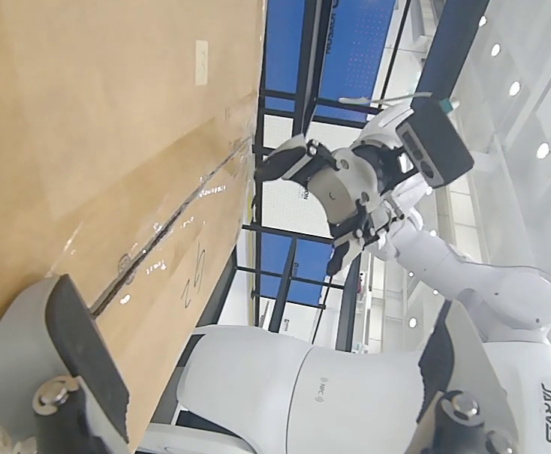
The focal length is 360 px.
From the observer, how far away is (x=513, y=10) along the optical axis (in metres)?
5.433

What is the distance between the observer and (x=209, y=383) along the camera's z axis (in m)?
0.542

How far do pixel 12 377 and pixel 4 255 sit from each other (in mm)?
30

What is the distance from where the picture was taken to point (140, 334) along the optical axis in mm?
174

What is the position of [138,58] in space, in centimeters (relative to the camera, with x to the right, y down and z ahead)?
(-5.0, -6.1, 13.8)

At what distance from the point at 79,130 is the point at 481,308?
0.664 meters

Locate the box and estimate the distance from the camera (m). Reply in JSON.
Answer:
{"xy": [55, 73], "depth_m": 0.098}

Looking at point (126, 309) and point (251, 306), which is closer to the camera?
point (126, 309)

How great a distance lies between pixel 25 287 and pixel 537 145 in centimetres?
602.3

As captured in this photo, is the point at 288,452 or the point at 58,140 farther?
the point at 288,452

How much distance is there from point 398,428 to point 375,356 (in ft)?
0.419

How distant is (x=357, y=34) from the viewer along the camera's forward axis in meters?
2.876

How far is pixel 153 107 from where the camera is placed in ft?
0.511

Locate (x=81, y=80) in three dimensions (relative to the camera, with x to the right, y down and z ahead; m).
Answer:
(-0.056, -0.042, 0.108)

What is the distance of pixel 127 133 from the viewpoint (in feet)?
0.455

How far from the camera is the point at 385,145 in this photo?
412 millimetres

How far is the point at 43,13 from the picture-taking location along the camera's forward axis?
0.297ft

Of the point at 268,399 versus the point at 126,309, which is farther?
the point at 268,399
